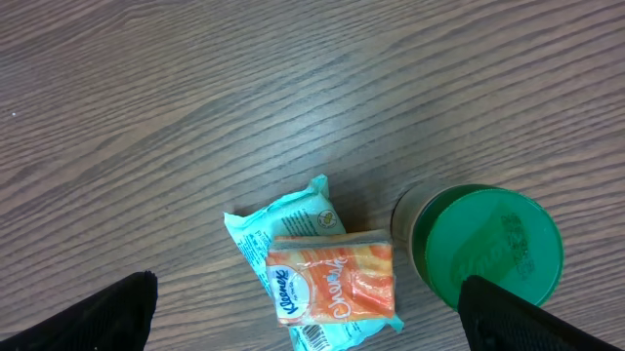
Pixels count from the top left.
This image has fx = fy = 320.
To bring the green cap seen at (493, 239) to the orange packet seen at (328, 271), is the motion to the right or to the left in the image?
left
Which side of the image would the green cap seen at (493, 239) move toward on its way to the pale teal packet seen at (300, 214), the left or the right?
left
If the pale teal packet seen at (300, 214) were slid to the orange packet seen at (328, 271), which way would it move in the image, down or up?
down
